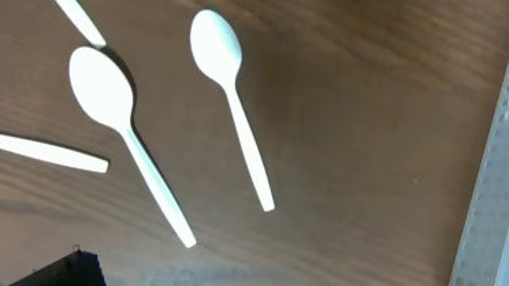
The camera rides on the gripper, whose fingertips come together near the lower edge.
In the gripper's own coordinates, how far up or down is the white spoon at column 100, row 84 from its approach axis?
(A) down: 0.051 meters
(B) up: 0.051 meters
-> (A)
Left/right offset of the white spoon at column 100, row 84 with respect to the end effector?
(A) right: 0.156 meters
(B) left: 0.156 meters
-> (B)
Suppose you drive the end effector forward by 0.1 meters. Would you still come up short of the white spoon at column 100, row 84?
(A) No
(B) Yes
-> (B)
